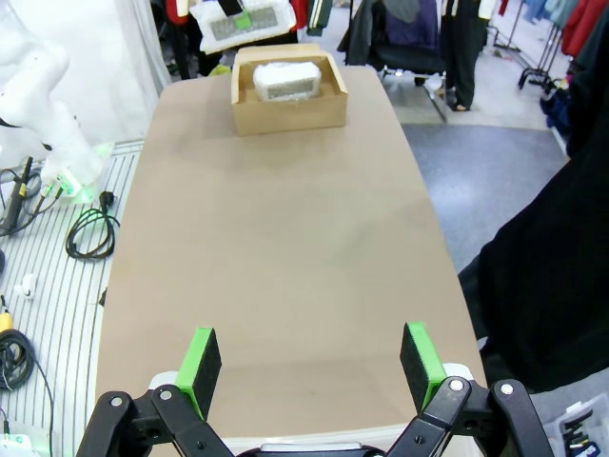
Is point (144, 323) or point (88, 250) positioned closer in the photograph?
point (144, 323)

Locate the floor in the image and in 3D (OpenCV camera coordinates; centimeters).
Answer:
[495, 171], at (121.1, -40.3, 195.1)

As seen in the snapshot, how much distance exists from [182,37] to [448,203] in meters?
1.904

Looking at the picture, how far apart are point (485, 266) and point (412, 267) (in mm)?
248

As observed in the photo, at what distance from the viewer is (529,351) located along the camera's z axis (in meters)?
0.524

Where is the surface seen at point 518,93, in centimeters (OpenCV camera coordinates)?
(191.7, -126.9, 251.6)

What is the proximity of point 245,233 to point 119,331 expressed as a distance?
273 millimetres

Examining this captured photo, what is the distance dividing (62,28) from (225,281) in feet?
5.656

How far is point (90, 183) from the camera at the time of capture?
32.77 inches

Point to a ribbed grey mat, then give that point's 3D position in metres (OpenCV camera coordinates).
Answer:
(48,315), at (-0.599, 0.187, 0.639)

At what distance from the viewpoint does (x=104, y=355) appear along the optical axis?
0.467 metres

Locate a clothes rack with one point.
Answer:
[533, 19]

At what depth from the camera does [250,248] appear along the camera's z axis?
579 millimetres

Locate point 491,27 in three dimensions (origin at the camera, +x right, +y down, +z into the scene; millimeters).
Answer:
(2113, -2351, 3009)

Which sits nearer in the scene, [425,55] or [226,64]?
[425,55]

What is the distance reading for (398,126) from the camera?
2.482 ft

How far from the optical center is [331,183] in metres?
0.657

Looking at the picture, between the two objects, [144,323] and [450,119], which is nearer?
[144,323]

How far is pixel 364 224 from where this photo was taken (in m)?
0.603

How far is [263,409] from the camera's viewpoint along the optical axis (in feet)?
1.417
